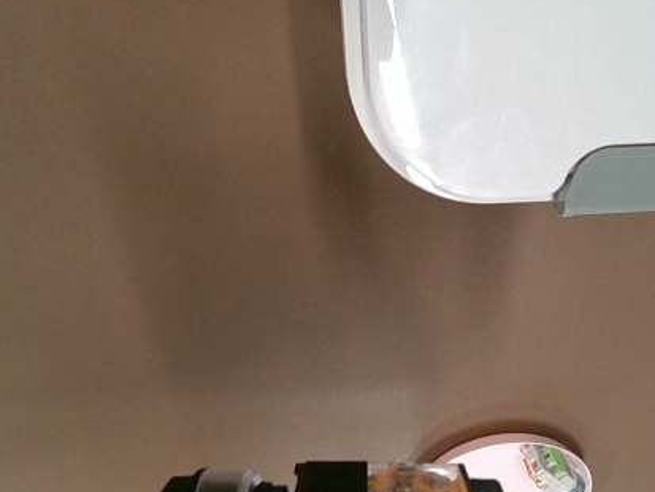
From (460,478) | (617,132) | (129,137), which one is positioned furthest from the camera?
(129,137)

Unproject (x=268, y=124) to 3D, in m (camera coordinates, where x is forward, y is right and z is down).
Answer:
(0.385, -0.035, -0.073)

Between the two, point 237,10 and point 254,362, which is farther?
point 254,362

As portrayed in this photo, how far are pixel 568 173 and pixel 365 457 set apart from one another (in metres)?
0.402

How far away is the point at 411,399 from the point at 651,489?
30.9 centimetres

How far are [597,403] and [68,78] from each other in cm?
48.6

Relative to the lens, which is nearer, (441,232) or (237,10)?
(237,10)

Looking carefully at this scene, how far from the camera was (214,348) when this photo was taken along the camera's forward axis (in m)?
0.487

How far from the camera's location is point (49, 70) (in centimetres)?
36.8

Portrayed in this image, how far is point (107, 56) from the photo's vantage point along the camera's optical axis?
0.363 meters

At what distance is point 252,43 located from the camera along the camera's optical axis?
1.177ft

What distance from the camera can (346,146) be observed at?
39.3 centimetres

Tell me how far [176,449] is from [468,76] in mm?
454

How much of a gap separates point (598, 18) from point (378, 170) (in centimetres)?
20.4

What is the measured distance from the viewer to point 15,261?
17.27 inches

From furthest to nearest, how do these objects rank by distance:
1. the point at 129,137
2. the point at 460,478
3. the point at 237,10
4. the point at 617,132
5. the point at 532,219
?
the point at 532,219 → the point at 129,137 → the point at 237,10 → the point at 617,132 → the point at 460,478

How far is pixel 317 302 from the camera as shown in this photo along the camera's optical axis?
463mm

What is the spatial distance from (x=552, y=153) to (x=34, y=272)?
0.363 m

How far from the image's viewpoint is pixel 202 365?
1.629 feet

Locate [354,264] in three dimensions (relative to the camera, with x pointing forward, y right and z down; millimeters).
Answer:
(443, 20, 14)

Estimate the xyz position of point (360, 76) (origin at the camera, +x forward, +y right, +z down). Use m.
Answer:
(0.224, 0.012, -0.060)

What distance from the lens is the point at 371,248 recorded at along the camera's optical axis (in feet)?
1.432

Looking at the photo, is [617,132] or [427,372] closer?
[617,132]
